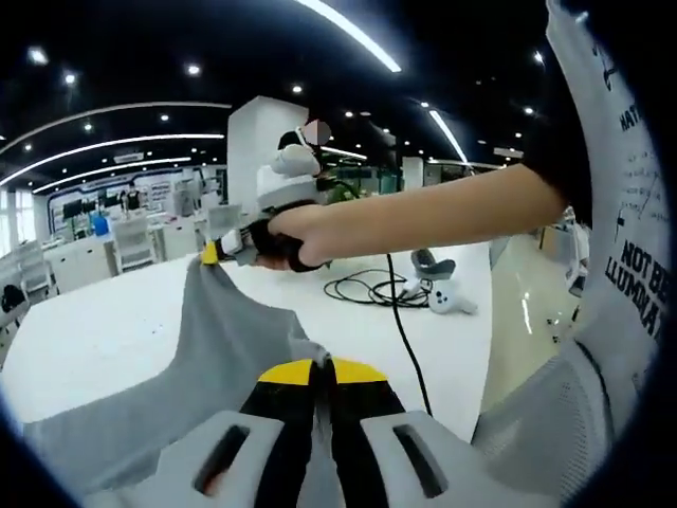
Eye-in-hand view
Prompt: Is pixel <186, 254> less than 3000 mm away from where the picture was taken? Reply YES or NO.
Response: YES.

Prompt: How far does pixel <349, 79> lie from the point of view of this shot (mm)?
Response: 2749 mm.

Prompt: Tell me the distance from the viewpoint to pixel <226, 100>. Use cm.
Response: 298.3 cm.

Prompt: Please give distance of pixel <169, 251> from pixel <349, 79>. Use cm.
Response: 357.1 cm.

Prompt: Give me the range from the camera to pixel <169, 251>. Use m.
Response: 2.151 m.

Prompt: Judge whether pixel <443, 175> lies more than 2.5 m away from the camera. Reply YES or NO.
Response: YES.

